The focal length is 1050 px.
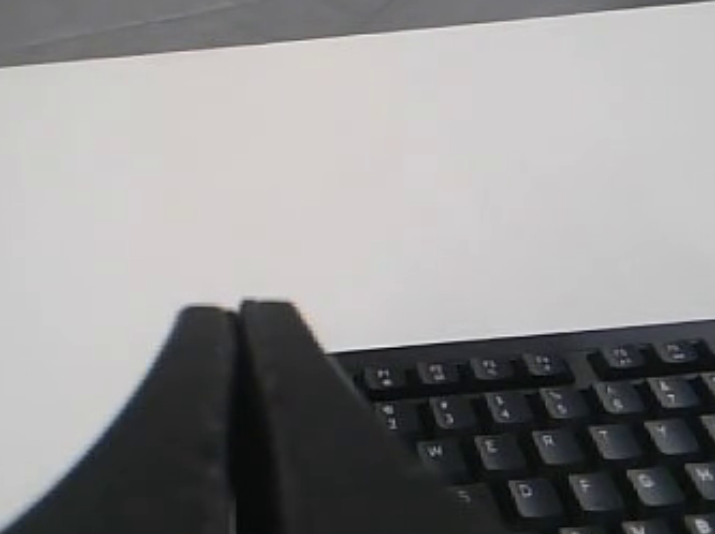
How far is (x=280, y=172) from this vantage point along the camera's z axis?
52.2cm

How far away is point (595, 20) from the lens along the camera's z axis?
25.62 inches

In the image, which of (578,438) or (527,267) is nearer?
(578,438)

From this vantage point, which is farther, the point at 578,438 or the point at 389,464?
the point at 578,438

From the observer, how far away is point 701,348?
400mm

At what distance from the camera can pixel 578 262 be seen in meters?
0.475

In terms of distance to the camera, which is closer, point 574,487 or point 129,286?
point 574,487

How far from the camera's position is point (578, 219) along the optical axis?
499mm

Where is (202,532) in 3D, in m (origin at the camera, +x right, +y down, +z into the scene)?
(-0.010, 0.017, 0.071)

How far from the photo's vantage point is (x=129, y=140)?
1.769 feet

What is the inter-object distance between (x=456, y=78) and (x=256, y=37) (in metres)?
0.469

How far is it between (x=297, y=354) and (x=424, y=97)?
486mm

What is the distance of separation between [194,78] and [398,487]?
1.740 ft

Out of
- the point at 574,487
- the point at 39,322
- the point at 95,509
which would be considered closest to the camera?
the point at 95,509

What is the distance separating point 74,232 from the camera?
480 mm

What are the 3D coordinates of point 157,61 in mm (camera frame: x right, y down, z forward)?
(-116, -120, 603)

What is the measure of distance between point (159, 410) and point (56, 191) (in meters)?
0.435

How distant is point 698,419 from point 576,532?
6.8 cm

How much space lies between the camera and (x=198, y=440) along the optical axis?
86 millimetres

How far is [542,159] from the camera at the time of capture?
0.537m

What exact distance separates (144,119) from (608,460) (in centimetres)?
30.7

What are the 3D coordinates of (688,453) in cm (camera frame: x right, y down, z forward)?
(10.4, 5.8, 36.4)

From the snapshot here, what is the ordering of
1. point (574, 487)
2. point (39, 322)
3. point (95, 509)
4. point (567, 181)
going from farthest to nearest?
1. point (567, 181)
2. point (39, 322)
3. point (574, 487)
4. point (95, 509)
